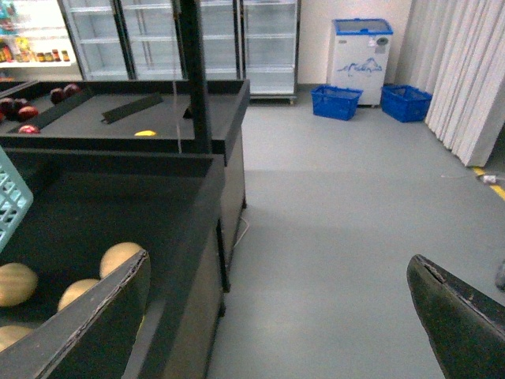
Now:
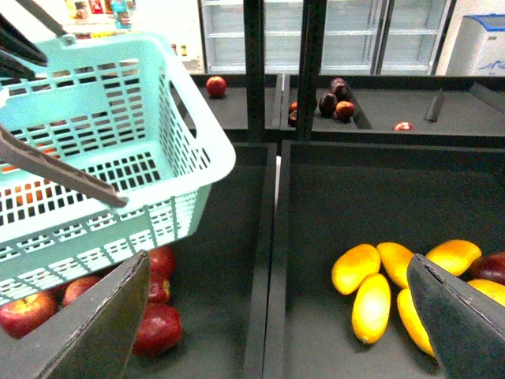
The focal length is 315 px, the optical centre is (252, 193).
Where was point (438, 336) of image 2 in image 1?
on the gripper
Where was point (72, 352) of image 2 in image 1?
on the gripper
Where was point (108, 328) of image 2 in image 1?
on the gripper
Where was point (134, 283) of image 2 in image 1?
on the gripper
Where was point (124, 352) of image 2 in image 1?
on the gripper
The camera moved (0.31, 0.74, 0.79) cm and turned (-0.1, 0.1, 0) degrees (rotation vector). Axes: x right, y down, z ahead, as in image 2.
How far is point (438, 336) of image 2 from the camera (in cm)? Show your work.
Match in image 1: it moves with the camera, so can't triangulate
Depth by eye ≈ 8.7 cm
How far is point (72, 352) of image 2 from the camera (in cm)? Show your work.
Match in image 1: it moves with the camera, so can't triangulate
Depth by eye ≈ 6.3 cm
